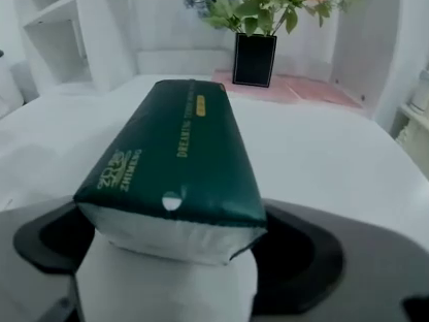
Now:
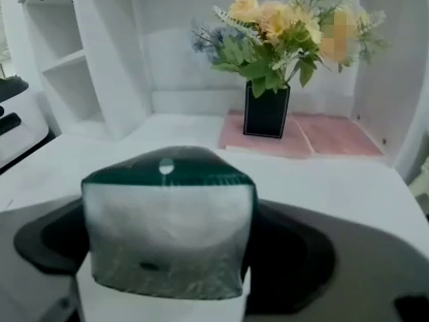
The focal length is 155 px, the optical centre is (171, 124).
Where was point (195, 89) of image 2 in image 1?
[182, 49]
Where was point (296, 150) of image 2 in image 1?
[284, 95]
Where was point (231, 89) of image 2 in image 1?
[218, 49]
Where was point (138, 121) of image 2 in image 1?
[124, 79]
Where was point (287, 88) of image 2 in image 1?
[274, 37]
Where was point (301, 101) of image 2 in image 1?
[284, 63]
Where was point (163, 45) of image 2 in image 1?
[152, 6]
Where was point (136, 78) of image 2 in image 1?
[123, 35]
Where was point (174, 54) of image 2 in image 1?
[163, 14]
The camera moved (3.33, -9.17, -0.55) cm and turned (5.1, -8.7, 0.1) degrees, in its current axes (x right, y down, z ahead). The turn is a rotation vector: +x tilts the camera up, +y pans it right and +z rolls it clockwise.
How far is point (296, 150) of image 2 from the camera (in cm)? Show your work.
Match in image 1: (284, 95)
Lens distortion: too large to triangulate
Depth ~ 27.4 cm
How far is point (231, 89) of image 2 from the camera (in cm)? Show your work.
Match in image 1: (218, 49)
Lens distortion: too large to triangulate
Depth ~ 47.0 cm
